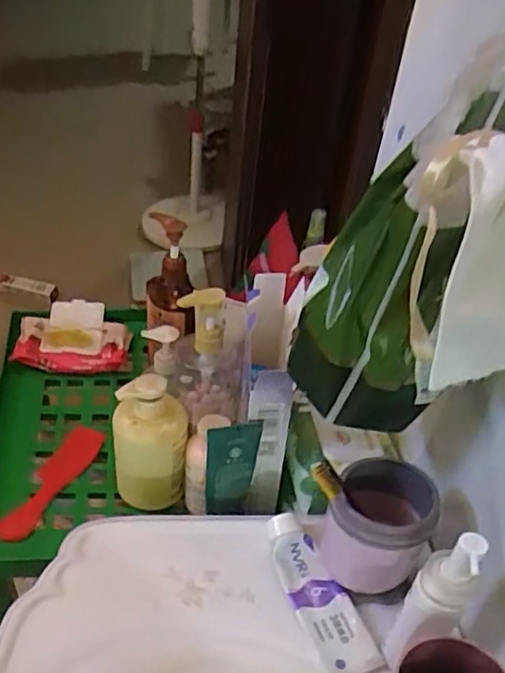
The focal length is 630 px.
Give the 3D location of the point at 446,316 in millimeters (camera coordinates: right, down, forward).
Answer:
(108, -5, 404)

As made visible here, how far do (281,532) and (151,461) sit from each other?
180 millimetres

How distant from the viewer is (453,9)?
0.718 metres

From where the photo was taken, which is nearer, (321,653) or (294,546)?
(321,653)

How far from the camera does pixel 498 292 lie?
0.406m

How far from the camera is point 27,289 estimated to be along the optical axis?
223.4 cm

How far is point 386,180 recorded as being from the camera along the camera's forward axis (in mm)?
499

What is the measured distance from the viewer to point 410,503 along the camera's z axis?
1.997ft

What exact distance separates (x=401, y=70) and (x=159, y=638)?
0.643 metres

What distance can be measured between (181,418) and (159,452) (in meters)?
0.047

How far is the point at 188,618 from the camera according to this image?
55.6cm

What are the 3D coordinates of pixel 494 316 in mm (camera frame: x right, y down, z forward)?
(137, -4, 414)

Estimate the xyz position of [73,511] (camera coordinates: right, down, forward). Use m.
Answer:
(-0.231, 0.227, 0.775)

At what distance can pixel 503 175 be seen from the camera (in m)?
0.402

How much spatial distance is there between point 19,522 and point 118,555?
211 mm

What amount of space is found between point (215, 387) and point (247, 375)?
0.038 m

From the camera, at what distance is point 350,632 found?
55.8 centimetres

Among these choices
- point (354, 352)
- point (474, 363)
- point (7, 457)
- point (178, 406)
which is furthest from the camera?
point (7, 457)

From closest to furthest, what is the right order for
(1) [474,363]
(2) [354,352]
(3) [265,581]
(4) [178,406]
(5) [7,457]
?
(1) [474,363]
(2) [354,352]
(3) [265,581]
(4) [178,406]
(5) [7,457]

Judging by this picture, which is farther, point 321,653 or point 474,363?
point 321,653

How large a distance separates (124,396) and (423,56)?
0.459 meters

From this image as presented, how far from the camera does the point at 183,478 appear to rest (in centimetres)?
76.6

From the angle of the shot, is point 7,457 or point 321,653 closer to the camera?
point 321,653
